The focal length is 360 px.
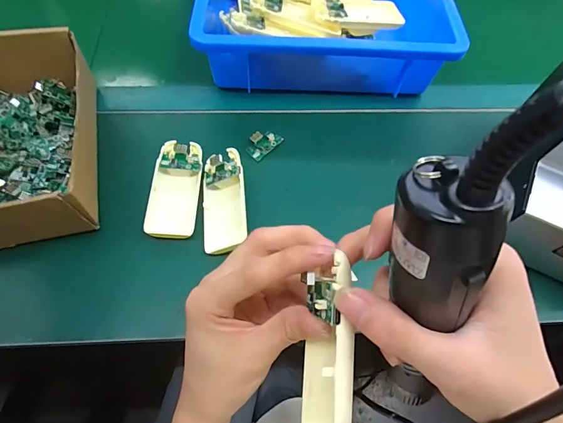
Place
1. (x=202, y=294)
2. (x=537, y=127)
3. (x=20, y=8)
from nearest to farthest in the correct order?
(x=537, y=127) < (x=202, y=294) < (x=20, y=8)

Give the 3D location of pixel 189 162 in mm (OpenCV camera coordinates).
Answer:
(-93, -50, 365)

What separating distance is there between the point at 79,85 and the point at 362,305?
0.329m

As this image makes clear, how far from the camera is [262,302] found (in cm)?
23.7

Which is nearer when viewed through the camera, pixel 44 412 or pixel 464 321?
pixel 464 321

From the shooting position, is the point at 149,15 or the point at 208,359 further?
the point at 149,15

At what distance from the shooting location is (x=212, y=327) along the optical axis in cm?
20.6

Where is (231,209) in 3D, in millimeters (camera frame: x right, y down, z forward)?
(-52, -2, 367)

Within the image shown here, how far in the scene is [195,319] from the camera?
209 mm

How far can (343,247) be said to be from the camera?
0.613ft

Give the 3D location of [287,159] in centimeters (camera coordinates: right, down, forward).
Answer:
(0.7, -5.7, 39.5)

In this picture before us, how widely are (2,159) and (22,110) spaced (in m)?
0.059

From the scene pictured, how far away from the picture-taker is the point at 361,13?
39.8 centimetres

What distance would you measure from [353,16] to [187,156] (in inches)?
9.35

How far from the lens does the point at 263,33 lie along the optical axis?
37.0cm

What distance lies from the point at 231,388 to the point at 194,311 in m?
0.049

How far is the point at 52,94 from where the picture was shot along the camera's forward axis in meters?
0.384

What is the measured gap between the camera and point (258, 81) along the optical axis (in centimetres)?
41.7

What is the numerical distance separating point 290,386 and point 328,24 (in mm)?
424

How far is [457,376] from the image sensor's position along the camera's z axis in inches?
5.78

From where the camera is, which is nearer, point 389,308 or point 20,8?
point 389,308

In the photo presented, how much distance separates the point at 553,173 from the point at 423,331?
0.772 feet

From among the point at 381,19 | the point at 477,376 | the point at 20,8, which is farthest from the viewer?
the point at 20,8
